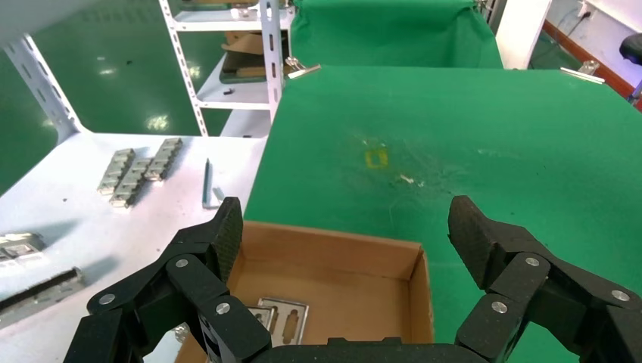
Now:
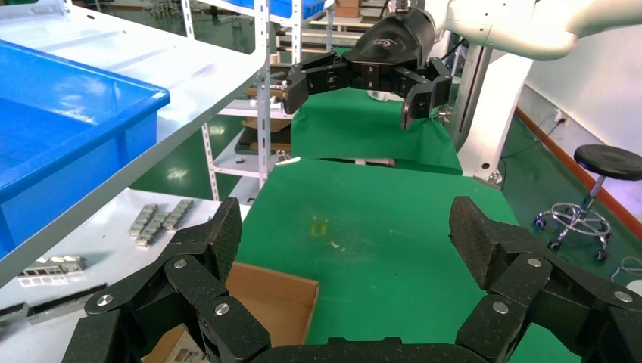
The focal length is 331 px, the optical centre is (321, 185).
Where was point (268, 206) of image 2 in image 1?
[292, 133]
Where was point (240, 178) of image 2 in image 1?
[231, 112]
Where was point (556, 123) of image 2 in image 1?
[578, 19]
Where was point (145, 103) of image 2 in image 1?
out of view
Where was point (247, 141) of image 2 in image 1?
[233, 66]
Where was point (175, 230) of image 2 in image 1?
[164, 180]
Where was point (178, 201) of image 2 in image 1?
[160, 142]
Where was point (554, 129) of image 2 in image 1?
[576, 27]
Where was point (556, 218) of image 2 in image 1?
hidden
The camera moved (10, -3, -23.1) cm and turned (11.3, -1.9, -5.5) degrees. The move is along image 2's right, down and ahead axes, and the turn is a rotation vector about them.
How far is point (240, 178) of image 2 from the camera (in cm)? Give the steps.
Match in image 1: (231, 112)
Lens distortion: small
Corrected for the turn = (231, 112) rotated by (-11.3, 1.9, 5.5) degrees = (249, 171)
Parallax in x = 249 - 240 = 9 px, too small to triangulate
Depth by eye ~ 224.7 cm
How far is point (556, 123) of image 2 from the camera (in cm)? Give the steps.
Match in image 1: (578, 19)
Lens distortion: small
Corrected for the turn = (578, 19) rotated by (-11.3, 1.9, 5.5) degrees = (589, 115)
Parallax in x = 589 - 556 = 33 px
Pixels from centre = 589 - 321 = 268 px
Depth = (focal length * move right - pixels from centre * move ahead) / parallax = (331 * 10 - 268 * (-23.1)) / 33 = (3310 - (-6190.8)) / 33 = 9500.8 / 33 = 287.9 cm
